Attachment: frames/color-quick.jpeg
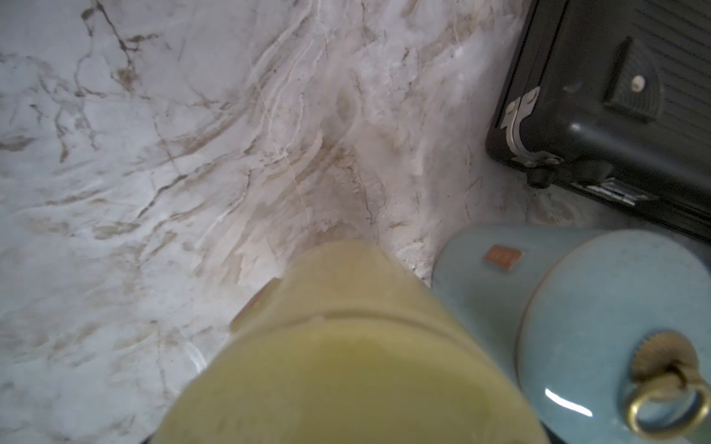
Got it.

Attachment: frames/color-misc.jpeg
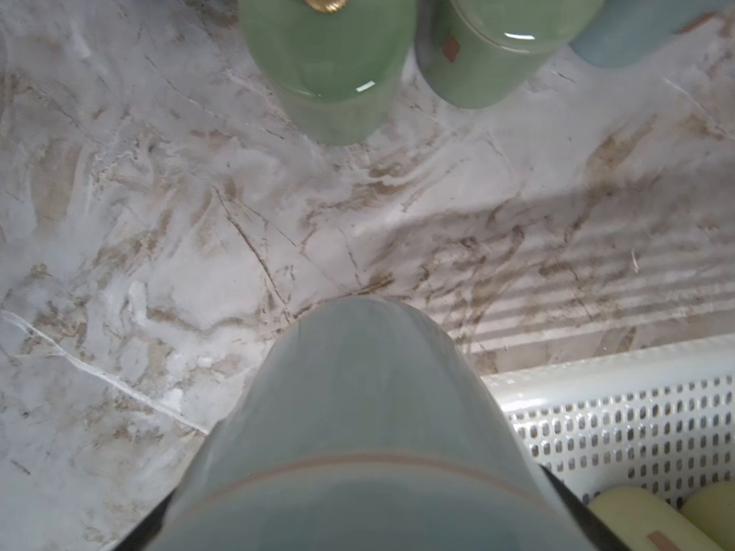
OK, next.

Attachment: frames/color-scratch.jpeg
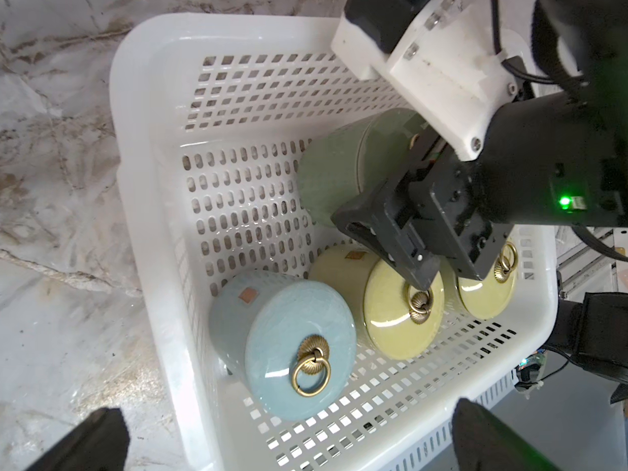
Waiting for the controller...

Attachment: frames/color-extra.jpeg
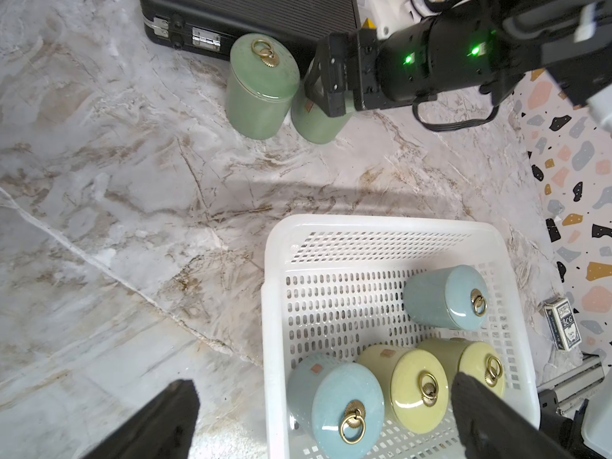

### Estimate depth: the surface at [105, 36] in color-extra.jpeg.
0.342 meters

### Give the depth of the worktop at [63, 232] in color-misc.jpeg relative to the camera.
0.250 meters

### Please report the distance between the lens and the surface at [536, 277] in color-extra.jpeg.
0.542 meters

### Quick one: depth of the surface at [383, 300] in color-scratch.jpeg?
0.244 meters

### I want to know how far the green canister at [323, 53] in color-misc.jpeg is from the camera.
0.153 meters

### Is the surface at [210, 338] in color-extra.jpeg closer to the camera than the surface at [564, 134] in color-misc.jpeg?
No

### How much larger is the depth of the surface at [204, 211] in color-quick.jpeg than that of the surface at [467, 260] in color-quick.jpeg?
0.021 meters

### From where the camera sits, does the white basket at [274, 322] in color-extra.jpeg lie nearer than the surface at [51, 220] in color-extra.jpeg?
Yes

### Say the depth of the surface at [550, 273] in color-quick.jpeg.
0.091 meters

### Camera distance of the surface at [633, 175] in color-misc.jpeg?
0.251 meters

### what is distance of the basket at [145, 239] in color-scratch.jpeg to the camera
0.150 meters

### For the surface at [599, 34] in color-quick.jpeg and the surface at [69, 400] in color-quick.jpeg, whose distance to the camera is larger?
The surface at [69, 400] in color-quick.jpeg

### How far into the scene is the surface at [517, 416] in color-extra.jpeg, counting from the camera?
0.066 meters

